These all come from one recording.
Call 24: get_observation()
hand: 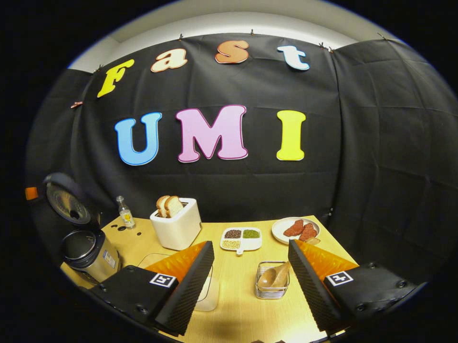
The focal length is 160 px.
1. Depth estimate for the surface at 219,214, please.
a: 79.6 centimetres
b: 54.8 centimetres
a: 79.6 centimetres
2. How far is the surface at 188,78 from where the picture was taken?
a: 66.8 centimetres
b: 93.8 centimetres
a: 66.8 centimetres
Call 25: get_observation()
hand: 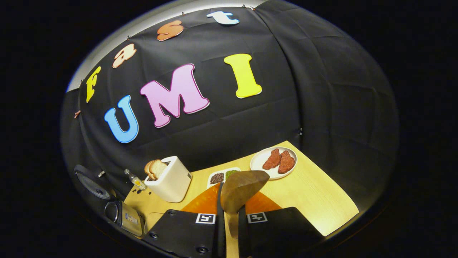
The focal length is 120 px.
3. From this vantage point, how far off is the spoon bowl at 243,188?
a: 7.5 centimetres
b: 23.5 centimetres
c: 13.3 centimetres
a: 7.5 centimetres
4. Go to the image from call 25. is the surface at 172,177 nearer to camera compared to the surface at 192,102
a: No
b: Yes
b: Yes
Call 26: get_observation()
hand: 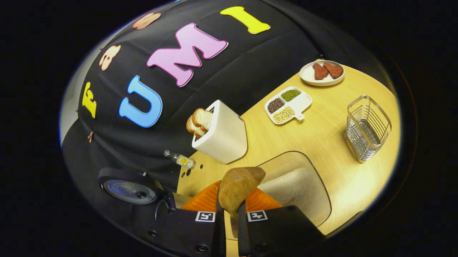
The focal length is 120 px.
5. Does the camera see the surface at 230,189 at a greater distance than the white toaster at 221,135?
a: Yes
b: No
b: No
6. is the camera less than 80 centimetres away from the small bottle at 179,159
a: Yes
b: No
a: Yes
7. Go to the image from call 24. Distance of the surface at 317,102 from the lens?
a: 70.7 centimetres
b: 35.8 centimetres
a: 70.7 centimetres
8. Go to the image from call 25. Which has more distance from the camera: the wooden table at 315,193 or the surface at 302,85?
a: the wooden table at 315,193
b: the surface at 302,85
b: the surface at 302,85
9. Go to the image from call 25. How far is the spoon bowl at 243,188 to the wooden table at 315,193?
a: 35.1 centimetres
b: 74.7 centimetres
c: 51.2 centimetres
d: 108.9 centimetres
a: 35.1 centimetres
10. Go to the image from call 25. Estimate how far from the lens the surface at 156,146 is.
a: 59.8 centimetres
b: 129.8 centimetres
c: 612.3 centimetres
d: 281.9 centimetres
a: 59.8 centimetres
